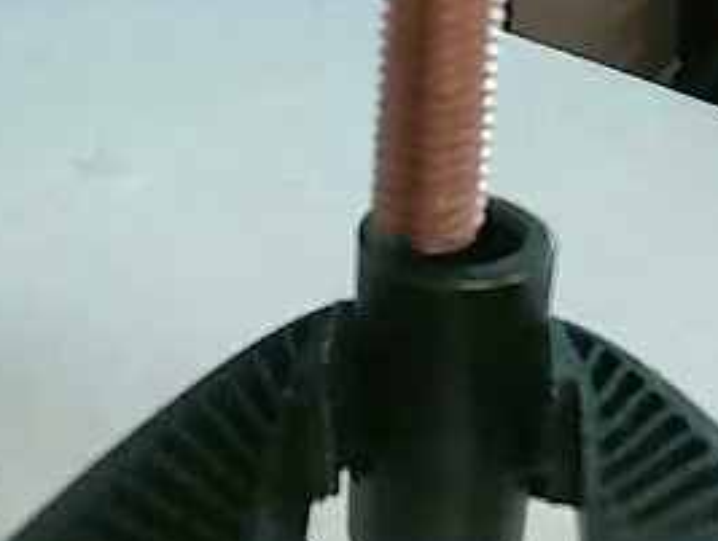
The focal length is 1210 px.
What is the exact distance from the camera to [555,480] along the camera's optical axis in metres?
0.124

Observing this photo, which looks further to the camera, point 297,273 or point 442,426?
point 297,273

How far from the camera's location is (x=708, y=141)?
48.1 cm

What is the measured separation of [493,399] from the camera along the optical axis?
121 mm

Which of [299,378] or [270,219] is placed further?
[270,219]

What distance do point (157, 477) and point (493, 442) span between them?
35mm

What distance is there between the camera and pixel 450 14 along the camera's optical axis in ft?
0.347

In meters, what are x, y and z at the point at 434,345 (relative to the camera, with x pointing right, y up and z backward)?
(0.007, -0.007, -0.117)

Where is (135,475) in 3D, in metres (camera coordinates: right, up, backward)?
(-0.018, -0.017, -0.106)

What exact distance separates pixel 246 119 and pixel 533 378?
36.9 cm

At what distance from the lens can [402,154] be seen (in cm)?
11.2

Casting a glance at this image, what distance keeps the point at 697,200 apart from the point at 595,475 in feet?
1.159

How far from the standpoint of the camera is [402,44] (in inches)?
4.22

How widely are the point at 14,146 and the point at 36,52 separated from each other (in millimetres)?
86

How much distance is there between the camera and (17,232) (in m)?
0.404

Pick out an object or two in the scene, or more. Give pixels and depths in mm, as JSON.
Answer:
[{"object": "short black sleeve", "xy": [447, 421], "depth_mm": 121}]

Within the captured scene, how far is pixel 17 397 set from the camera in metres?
0.340
